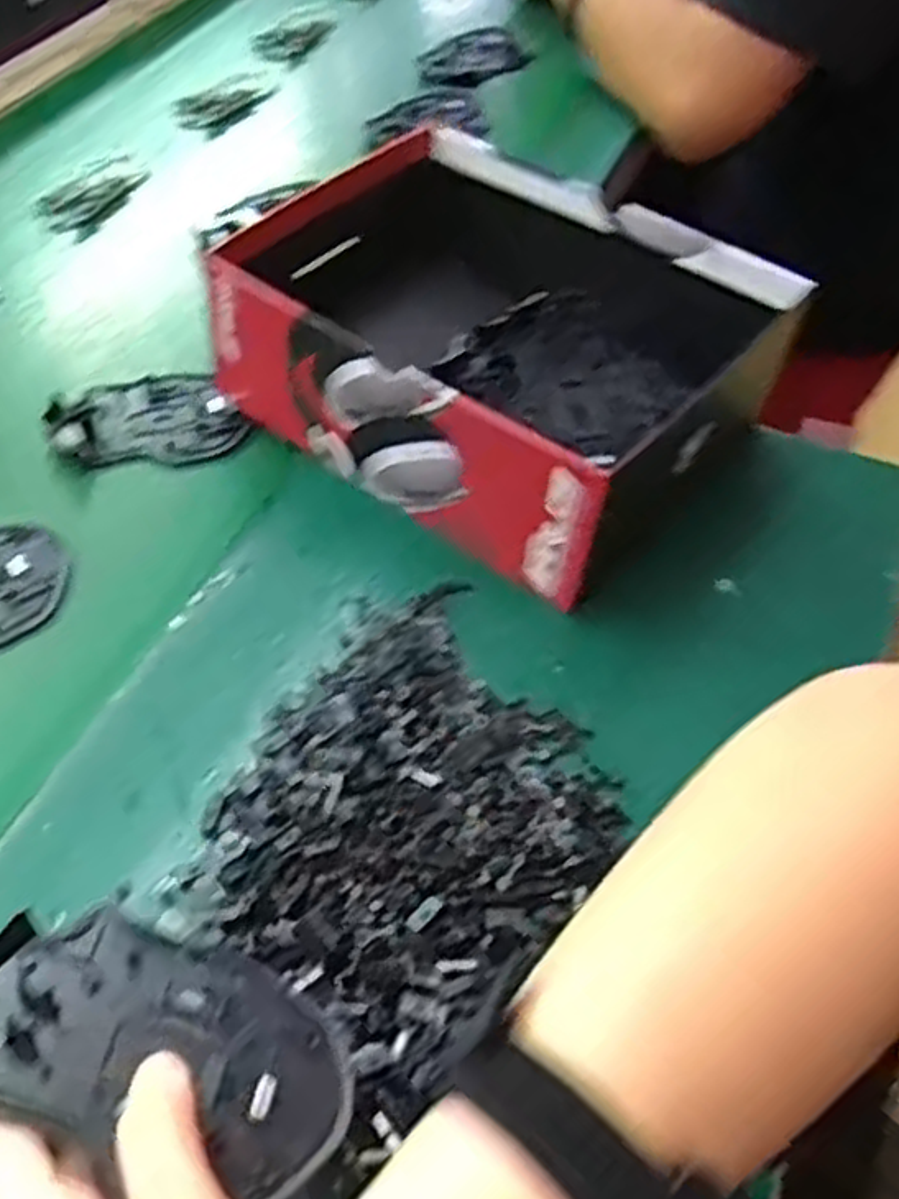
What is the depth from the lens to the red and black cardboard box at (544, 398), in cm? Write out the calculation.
Edge pixels: (258, 217), (695, 467)
True size parallel to the image plane ≈ 26.3 cm
Size in pixels = sqrt((695 - 258)^2 + (467 - 217)^2) = 503 px
Focal length ≈ 1070 px
Distance from the camera = focal length * true size / size in pixels = 1070 * 26.3 / 503 = 55.9 cm
